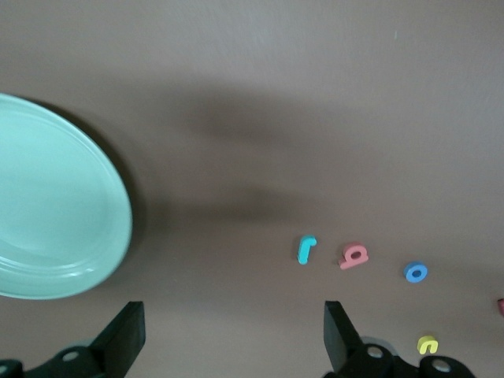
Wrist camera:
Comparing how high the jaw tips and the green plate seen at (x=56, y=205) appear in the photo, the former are lower.
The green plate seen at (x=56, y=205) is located 22cm from the end effector's fingertips.
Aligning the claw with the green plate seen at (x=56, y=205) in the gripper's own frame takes 18cm left and 4cm up.
